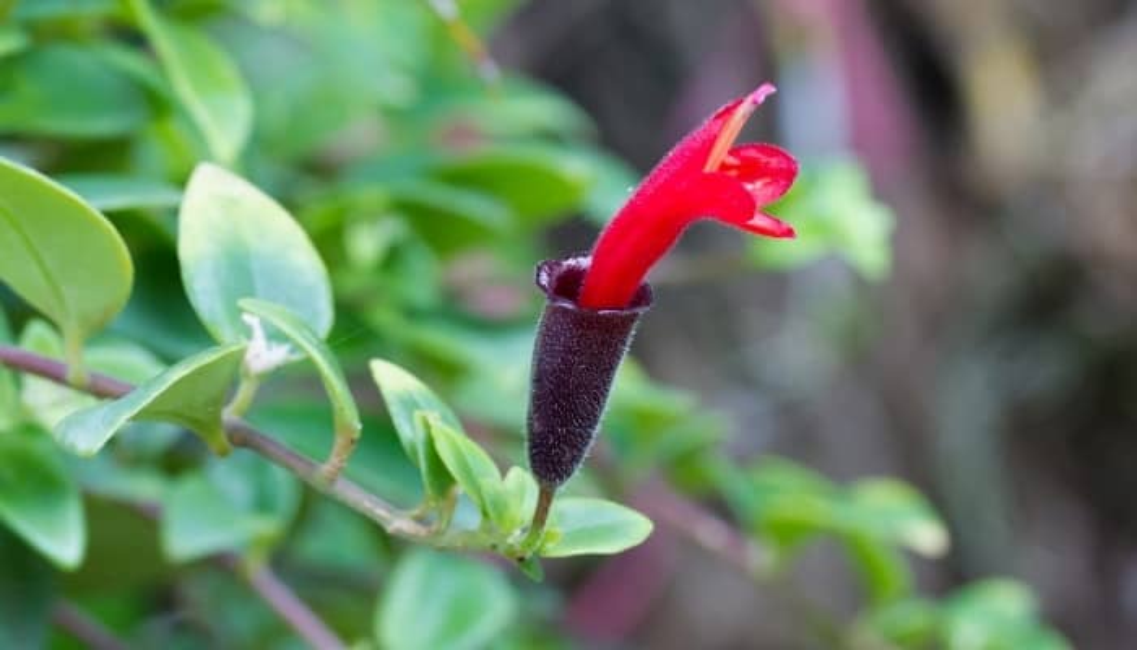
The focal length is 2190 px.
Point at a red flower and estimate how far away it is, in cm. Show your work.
Position in the image: (691, 200)
Edge pixels: (580, 294), (773, 90)
Apparent size = sqrt((773 - 580)**2 + (294 - 90)**2) = 281 px
Physical size ~ 2.8 cm
Depth = focal length * physical size / apparent size = 2190 * 2.8 / 281 = 21.8 cm
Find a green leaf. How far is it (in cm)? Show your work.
Position in the image: (163, 403)
Edge pixels: (57, 439), (239, 366)
Apparent size = sqrt((239 - 57)**2 + (439 - 366)**2) = 196 px
Physical size ~ 2.0 cm
Depth = focal length * physical size / apparent size = 2190 * 2.0 / 196 = 22.3 cm
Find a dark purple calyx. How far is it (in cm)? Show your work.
Position in the image: (574, 368)
Edge pixels: (553, 486), (590, 260)
Apparent size = sqrt((590 - 553)**2 + (486 - 260)**2) = 229 px
Physical size ~ 2.4 cm
Depth = focal length * physical size / apparent size = 2190 * 2.4 / 229 = 23.0 cm
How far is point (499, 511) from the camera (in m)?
0.223
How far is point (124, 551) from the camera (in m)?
0.312
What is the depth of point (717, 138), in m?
0.215
